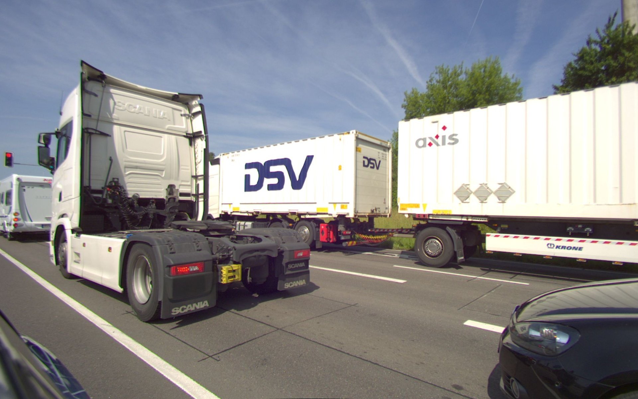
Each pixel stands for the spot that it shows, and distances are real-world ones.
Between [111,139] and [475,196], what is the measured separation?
8.21 metres

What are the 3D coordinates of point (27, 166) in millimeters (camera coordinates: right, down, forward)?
(-25946, -2795, 30041)

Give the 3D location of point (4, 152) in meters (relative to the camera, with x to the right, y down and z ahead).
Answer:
(-26.83, -3.84, 28.78)

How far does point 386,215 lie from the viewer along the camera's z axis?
10586 mm

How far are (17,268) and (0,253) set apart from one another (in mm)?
3803

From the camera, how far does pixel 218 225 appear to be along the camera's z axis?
545 centimetres

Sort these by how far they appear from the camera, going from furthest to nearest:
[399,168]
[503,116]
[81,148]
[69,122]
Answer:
[399,168], [503,116], [69,122], [81,148]

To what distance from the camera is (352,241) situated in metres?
11.1

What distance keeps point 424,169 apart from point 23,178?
581 inches

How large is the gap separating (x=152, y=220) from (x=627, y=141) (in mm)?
10171

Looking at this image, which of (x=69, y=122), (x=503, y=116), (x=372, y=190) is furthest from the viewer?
(x=372, y=190)

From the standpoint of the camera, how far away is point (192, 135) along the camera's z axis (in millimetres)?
7787

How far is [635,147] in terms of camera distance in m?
6.35

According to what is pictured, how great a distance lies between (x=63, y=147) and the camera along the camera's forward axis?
692 centimetres

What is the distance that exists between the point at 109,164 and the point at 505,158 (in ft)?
28.1

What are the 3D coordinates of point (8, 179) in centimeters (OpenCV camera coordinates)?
(-1236, -77, 1342)

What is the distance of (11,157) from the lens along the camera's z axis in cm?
2915

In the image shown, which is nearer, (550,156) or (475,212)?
(550,156)

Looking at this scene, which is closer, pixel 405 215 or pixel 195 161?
pixel 195 161

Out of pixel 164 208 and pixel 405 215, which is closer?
pixel 164 208

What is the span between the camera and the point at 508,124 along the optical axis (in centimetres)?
775

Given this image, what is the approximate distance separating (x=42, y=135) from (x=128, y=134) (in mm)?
1905

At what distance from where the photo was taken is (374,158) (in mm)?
10046
